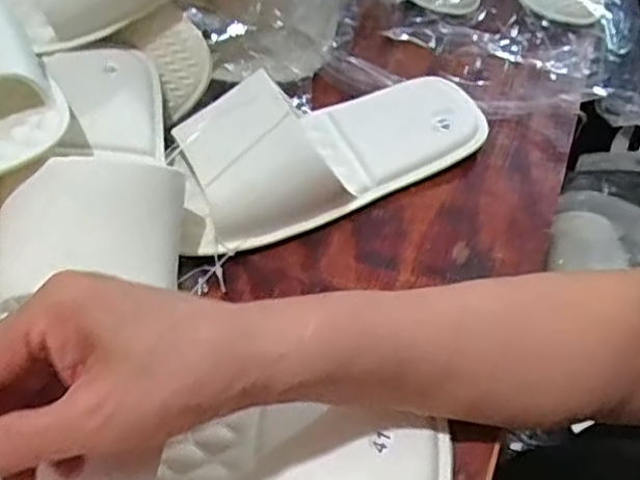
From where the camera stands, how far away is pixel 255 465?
0.310 meters

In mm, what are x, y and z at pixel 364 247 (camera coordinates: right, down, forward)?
(27, 5, 402)

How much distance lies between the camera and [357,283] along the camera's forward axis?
1.255ft

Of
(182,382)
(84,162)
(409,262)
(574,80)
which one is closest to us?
(182,382)

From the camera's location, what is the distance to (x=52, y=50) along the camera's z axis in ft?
1.411

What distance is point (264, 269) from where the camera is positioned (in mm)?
397

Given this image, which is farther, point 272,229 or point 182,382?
point 272,229

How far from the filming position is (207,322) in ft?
0.795

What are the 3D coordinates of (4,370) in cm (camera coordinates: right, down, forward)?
(-11.1, 4.6, 23.4)

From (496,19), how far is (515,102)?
0.089 meters

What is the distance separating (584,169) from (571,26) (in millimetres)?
402

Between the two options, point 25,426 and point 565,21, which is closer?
point 25,426

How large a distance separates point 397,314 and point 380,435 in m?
0.069

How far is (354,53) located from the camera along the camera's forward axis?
49.5 cm

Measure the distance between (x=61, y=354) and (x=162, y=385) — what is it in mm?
39

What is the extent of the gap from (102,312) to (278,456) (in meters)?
0.125

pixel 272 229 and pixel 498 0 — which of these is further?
pixel 498 0

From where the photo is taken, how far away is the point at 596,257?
808 millimetres

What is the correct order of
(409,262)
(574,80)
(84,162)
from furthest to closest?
(574,80) > (409,262) > (84,162)

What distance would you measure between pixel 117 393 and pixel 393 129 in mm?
273

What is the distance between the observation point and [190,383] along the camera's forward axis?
22.9 centimetres

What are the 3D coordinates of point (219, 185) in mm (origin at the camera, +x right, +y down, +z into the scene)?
(-58, -32, 389)

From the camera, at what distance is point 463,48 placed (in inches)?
19.37
